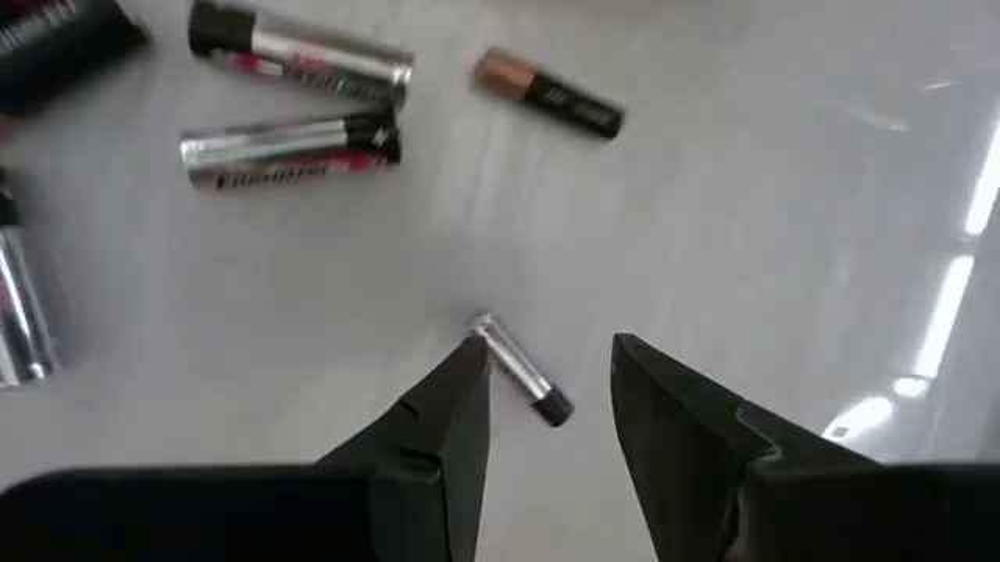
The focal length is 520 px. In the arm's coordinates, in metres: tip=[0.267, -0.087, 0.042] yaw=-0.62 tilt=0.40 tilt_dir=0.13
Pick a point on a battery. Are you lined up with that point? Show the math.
Battery: at (258, 44)
Where the gripper would land: (483, 329)
Error right in the picture ≈ -0.058 m
Error up in the picture ≈ 0.071 m
Picture right, in the arm's axes = (cos(yaw), sin(yaw)) = (cos(-0.62), sin(-0.62)) = (0.814, -0.581)
Picture up, in the arm's axes = (-sin(yaw), cos(yaw)) = (0.581, 0.814)
Move = error right × picture right + error up × picture up = -0.058 × (0.814, -0.581) + 0.071 × (0.581, 0.814) = (-0.006, 0.091) m
Target = tip + move = (0.267, -0.087) + (-0.006, 0.091) = (0.261, 0.004) m
Length of the move = √((-0.006)² + 0.091²) = 0.091 m
Lined up (within 0.02 m)? 0.091 ≥ 0.02, so no
